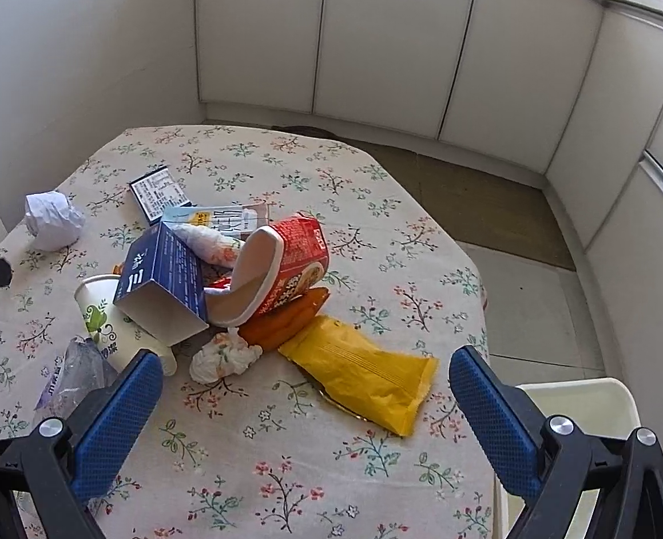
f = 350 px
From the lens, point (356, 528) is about 0.204 meters away.
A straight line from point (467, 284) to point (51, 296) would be 0.463 meters long.
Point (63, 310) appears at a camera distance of 0.285 meters.
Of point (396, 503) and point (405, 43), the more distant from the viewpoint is point (405, 43).
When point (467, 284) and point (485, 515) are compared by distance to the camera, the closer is point (485, 515).
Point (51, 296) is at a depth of 0.291 meters.
